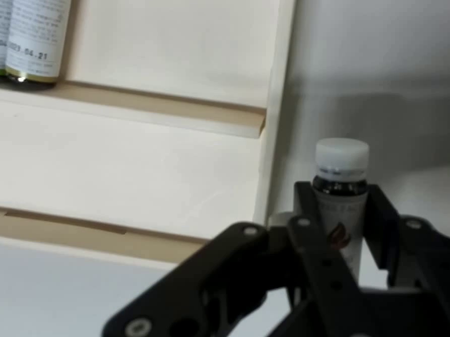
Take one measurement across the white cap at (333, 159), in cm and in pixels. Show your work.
Physical size ≈ 2.2 cm
Opposite edges: (315, 159), (368, 159)
Size in the image = 368 - 315 = 53 px
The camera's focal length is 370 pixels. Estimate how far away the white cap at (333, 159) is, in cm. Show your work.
Depth = focal length · physical size / size in the image = 370 · 2.2 / 53 = 15.4 cm
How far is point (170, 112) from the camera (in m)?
0.200
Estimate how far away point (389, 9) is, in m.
0.186
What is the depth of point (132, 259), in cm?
22.5
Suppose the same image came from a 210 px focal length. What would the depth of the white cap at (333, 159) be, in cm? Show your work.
Depth = focal length · physical size / size in the image = 210 · 2.2 / 53 = 8.7 cm
